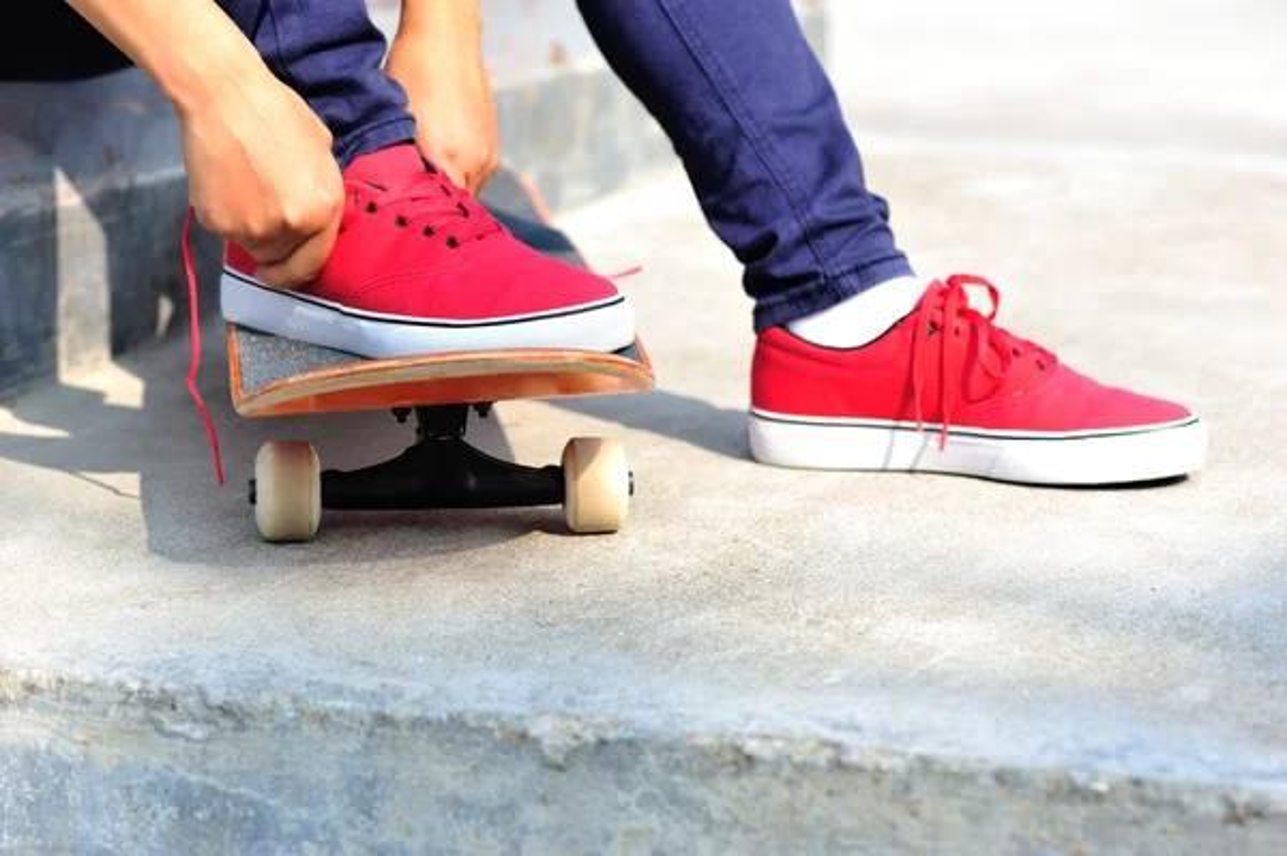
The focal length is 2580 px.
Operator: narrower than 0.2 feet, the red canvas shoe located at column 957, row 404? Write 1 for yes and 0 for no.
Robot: 0
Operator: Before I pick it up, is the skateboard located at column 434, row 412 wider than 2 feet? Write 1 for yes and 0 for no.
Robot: 0
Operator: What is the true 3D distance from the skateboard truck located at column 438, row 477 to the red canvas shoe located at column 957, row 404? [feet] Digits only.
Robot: 1
